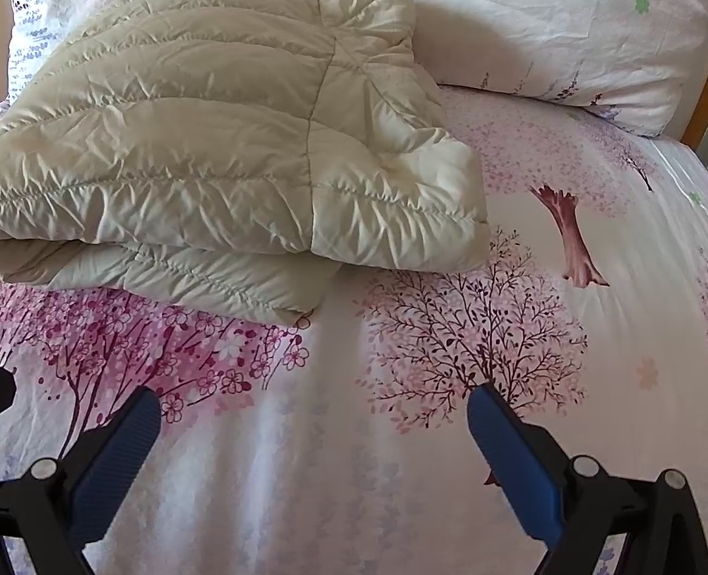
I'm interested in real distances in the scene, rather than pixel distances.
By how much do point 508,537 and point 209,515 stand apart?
0.121 meters

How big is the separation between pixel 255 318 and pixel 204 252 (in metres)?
0.038

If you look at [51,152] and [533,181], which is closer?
[51,152]

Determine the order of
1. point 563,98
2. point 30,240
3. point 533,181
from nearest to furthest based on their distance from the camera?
point 30,240 → point 533,181 → point 563,98

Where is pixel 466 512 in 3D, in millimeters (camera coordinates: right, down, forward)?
(47, 90, 126)

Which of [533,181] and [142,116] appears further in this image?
[533,181]

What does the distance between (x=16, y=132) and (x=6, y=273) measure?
3.16 inches

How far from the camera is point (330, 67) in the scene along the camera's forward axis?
18.1cm

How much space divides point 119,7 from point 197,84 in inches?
5.40

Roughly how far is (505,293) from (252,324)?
13.4 cm

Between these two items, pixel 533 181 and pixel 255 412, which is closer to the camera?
pixel 255 412

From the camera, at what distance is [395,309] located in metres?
0.184

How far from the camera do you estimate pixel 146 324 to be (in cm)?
16.7

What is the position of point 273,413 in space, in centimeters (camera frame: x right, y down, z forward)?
(-3.3, 5.3, 14.7)

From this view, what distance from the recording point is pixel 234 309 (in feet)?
0.531

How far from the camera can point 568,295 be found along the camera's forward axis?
0.647ft

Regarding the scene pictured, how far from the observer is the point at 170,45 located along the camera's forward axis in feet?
0.464

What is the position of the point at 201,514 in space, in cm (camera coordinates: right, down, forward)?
(-5.7, 9.0, 11.8)

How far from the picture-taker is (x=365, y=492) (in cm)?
13.0

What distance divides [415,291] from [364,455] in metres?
0.087

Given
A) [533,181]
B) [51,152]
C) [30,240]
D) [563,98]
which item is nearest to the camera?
[51,152]

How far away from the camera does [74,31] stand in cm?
16.0

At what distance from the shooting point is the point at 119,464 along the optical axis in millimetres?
75
